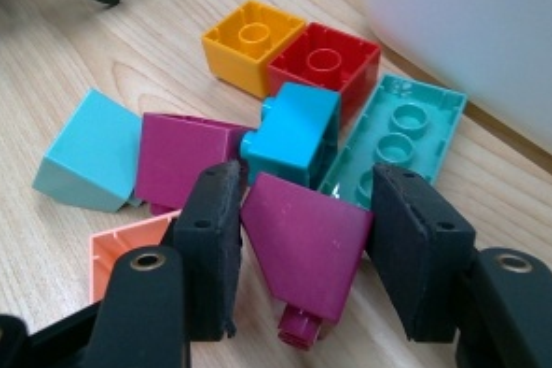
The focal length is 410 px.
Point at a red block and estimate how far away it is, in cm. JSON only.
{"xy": [325, 64], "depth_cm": 15.7}
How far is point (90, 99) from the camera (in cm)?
13.9
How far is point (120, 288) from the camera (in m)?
0.063
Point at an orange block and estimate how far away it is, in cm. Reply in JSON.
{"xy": [252, 43], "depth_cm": 16.2}
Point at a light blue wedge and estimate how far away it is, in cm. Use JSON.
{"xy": [88, 150], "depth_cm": 13.3}
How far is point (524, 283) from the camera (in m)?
0.064
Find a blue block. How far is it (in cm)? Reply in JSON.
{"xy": [295, 133], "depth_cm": 12.1}
